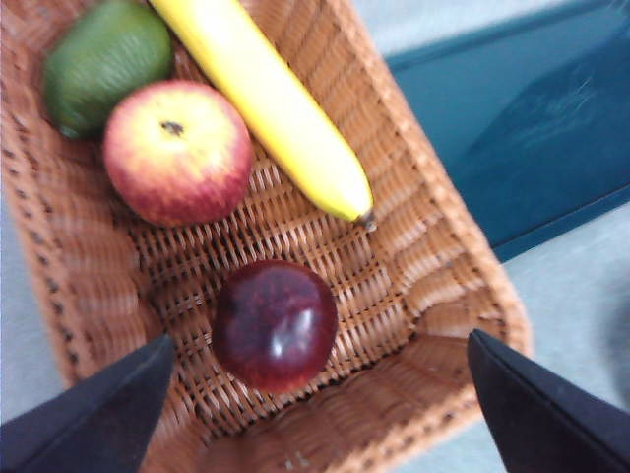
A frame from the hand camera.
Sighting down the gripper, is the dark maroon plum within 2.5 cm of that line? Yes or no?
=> no
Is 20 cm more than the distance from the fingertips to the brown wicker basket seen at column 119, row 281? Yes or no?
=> yes
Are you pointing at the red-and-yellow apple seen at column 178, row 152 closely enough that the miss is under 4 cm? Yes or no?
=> no
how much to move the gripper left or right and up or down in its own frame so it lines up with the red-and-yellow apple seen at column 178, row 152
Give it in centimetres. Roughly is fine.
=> 6 cm to the left / 4 cm up
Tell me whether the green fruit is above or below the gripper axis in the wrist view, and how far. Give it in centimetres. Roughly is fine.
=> 8 cm up
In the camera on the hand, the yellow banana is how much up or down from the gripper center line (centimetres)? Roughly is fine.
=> 9 cm up
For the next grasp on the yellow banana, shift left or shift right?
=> left
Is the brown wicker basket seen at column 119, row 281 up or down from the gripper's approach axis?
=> down
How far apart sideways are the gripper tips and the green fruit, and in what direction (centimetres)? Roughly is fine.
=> 11 cm to the left
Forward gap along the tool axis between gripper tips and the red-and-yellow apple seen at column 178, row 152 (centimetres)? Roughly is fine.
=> about 10 cm
